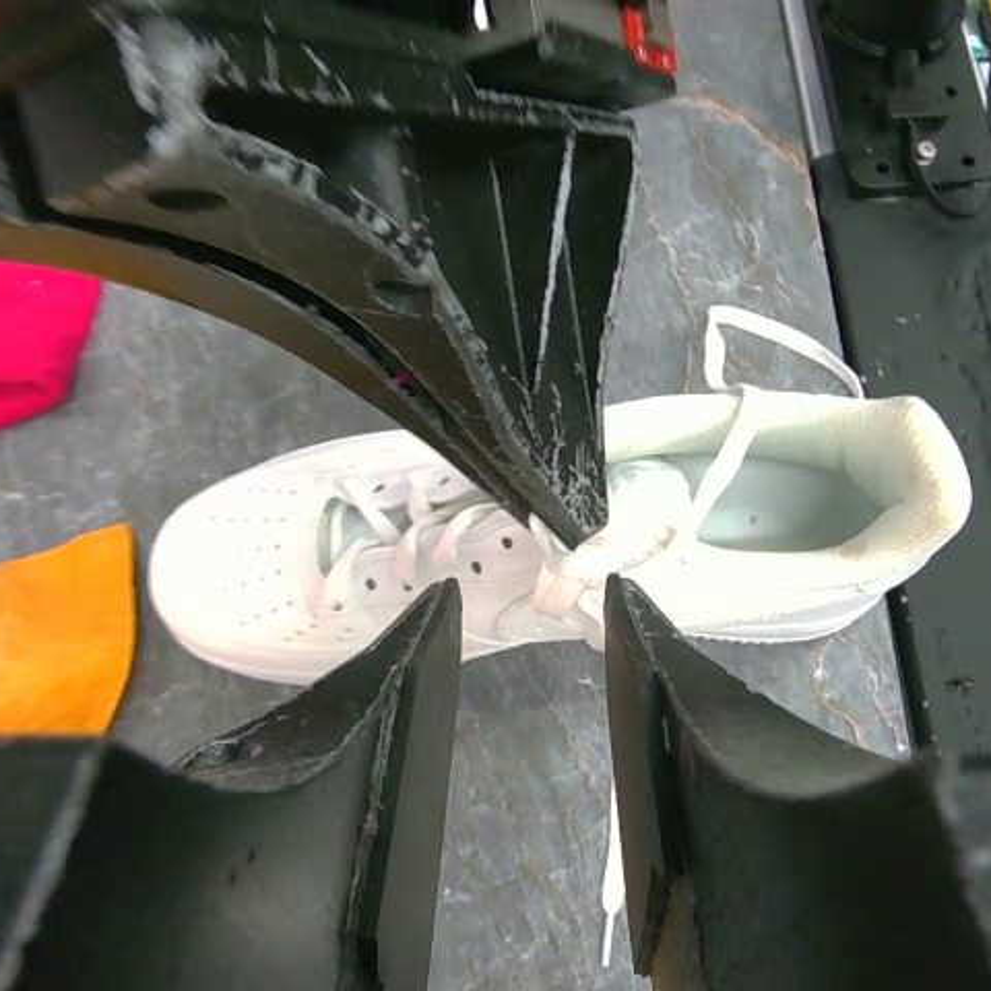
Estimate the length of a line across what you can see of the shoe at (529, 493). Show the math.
True size ≈ 26.6 cm
Opposite edges: (163, 525), (961, 456)
Apparent size = sqrt((961 - 163)^2 + (525 - 456)^2) = 801 px
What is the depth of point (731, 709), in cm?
9.0
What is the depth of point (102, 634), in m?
0.320
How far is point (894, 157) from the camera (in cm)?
37.7
